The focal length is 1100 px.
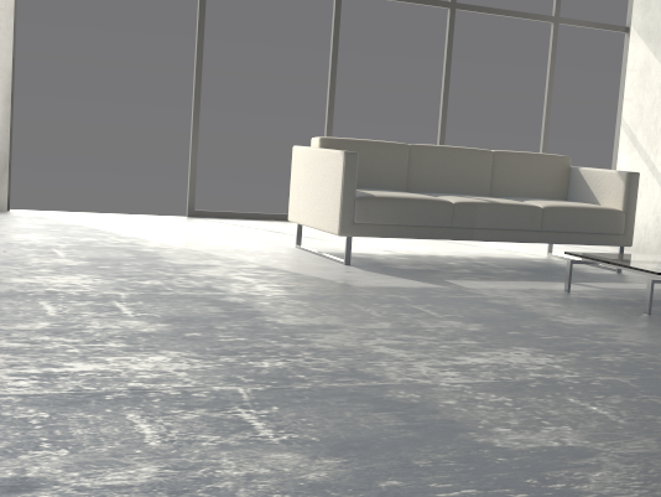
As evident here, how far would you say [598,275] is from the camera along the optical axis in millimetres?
6111

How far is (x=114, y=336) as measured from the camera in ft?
11.3

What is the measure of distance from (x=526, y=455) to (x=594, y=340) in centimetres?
165

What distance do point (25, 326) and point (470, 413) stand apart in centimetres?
152

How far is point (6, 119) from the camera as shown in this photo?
7.33m

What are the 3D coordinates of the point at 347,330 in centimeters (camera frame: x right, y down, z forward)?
(6, 28, 382)

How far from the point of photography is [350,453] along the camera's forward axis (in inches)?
92.0

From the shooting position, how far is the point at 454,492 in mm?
2110

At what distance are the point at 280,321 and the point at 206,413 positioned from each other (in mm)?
1326

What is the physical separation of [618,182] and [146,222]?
10.1 feet

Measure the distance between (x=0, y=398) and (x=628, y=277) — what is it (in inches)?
170

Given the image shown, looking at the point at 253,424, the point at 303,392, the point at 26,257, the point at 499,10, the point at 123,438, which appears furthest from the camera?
the point at 499,10

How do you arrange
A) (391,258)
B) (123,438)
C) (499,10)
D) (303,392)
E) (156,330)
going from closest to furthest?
(123,438)
(303,392)
(156,330)
(391,258)
(499,10)

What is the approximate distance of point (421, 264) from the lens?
6033mm

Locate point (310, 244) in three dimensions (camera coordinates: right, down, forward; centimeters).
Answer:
(-12, -2, 668)

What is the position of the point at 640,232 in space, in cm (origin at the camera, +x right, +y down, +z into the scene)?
(224, -12, 782)

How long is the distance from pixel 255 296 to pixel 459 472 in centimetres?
229

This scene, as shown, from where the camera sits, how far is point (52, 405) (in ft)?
8.43

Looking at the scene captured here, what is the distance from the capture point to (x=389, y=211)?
5.77 metres

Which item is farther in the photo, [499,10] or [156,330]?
[499,10]

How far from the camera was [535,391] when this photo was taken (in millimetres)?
3051

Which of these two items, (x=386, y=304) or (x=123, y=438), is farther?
(x=386, y=304)

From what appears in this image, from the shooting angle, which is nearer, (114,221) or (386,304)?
(386,304)
